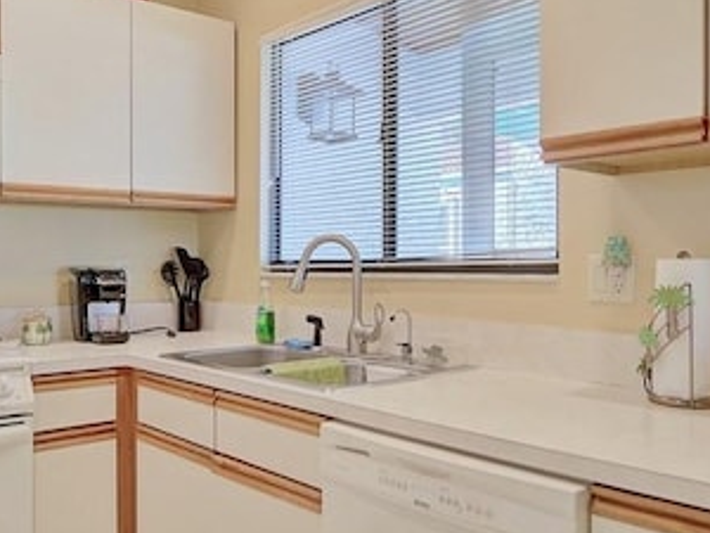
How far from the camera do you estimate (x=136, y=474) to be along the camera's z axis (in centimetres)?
219

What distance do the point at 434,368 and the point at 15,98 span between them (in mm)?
1632

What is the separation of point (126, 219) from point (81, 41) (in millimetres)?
746

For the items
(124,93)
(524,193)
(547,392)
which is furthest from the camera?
(124,93)

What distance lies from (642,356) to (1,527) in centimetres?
179

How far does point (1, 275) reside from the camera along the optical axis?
2.52 meters

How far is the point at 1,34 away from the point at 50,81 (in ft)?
0.68

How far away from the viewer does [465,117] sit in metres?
2.04

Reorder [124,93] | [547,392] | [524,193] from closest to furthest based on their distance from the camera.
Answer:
[547,392] < [524,193] < [124,93]

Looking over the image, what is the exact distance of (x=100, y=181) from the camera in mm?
2456

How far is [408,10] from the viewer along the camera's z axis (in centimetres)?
219

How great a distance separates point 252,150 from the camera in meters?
2.80

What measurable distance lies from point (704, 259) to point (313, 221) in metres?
1.44

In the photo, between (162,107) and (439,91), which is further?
(162,107)

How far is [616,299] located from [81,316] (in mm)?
1891

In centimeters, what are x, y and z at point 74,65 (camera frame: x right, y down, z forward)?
(-100, -71, 239)

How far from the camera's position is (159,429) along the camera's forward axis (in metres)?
2.07

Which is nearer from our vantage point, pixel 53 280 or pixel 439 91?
pixel 439 91

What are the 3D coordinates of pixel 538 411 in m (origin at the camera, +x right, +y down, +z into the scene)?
(0.36, 0.28, 1.36)

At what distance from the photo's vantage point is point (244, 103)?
2.83m

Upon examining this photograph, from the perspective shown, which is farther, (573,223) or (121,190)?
(121,190)

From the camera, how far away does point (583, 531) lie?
1.05 m

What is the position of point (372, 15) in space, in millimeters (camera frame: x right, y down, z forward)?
(56, -851, 2313)
